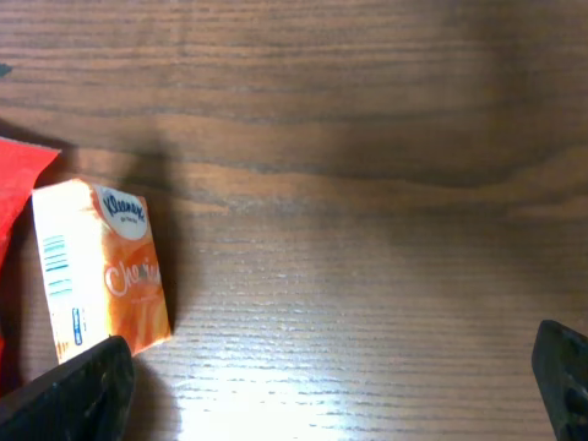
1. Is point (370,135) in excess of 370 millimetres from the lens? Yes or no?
No.
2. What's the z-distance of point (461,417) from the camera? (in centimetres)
18.1
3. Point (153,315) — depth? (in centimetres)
18.7
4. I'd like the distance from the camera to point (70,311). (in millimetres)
156
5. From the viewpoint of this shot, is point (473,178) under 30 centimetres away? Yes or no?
Yes.
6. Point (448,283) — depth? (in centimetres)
18.7
